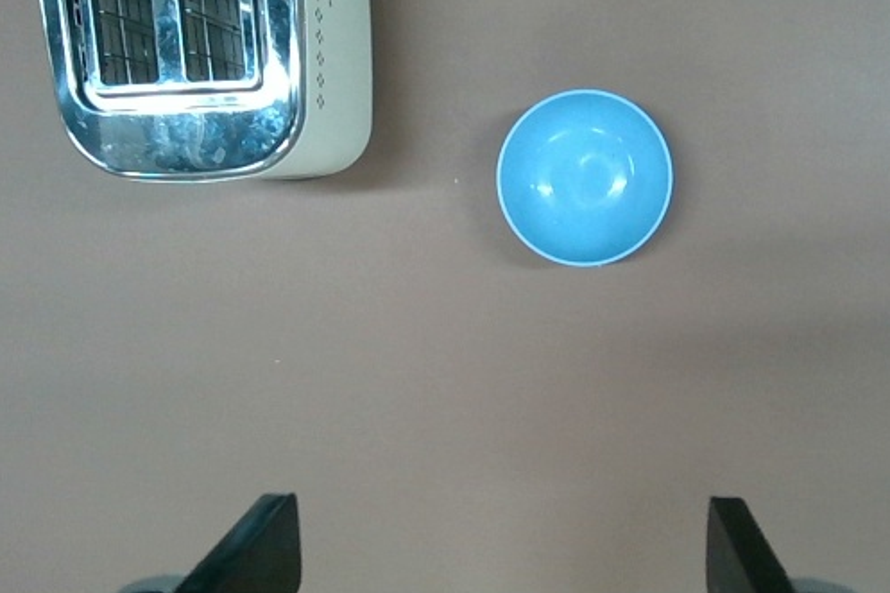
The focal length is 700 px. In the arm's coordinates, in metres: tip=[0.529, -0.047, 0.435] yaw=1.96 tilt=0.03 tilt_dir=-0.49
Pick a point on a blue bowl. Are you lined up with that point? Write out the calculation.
Blue bowl: pixel (586, 162)
Spot straight below the gripper: (548, 293)
Gap right in the image ≈ 0.033 m
Gap up in the image ≈ 0.110 m
Image right, in the arm's axes = (cos(yaw), sin(yaw)) = (cos(1.96), sin(1.96)) = (-0.379, 0.925)
Image up, in the arm's axes = (-sin(yaw), cos(yaw)) = (-0.925, -0.379)
Move = gap right × image right + gap up × image up = 0.033 × (-0.379, 0.925) + 0.110 × (-0.925, -0.379) = (-0.114, -0.011) m
Goal = tip + move = (0.529, -0.047) + (-0.114, -0.011) = (0.415, -0.058) m
Length of the move = √((-0.114)² + (-0.011)²) = 0.115 m
Lined up (within 0.02 m)? 0.115 ≥ 0.02, so no
